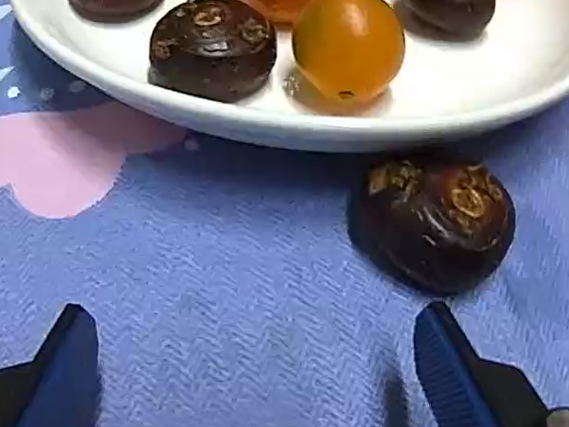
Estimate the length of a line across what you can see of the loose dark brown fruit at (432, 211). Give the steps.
Actual size ≈ 3.6 cm
Edge pixels: (426, 292), (437, 161)
Size in pixels = √((437 - 426)² + (292 - 161)²) = 131 px
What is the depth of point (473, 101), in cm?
19.1
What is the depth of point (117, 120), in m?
0.192
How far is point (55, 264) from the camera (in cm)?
15.4
